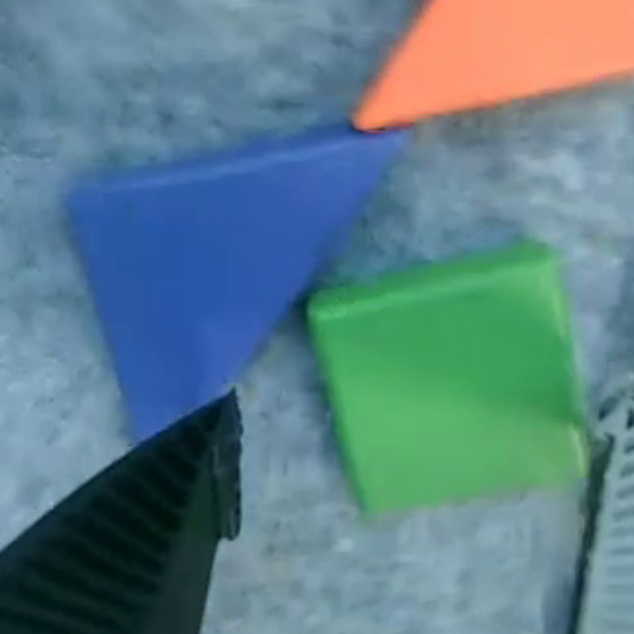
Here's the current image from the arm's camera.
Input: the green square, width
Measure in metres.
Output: around 0.034 metres
